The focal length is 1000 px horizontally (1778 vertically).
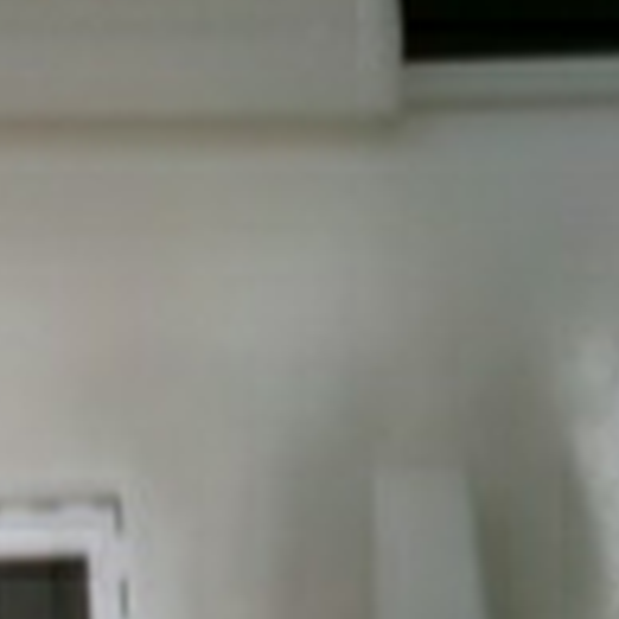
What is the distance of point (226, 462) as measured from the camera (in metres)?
0.08

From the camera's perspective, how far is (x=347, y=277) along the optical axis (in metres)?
0.08

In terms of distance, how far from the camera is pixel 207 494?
0.08m

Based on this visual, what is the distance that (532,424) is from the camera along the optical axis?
8.0cm

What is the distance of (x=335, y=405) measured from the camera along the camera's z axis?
0.262 ft

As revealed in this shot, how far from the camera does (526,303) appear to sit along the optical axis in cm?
7.8

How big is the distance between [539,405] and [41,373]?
0.128 ft

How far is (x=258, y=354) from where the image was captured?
0.08 metres

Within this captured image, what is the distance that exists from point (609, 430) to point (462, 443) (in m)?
0.01

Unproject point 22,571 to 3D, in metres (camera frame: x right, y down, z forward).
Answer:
(-0.023, 0.012, 0.083)

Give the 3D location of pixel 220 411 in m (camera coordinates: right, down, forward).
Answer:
(-0.007, 0.005, 0.080)

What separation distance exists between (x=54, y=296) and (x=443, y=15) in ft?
0.22

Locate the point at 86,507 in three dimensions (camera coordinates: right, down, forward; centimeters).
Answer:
(-1.8, 0.9, 8.2)

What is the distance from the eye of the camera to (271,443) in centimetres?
8.1

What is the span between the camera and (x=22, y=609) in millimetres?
84
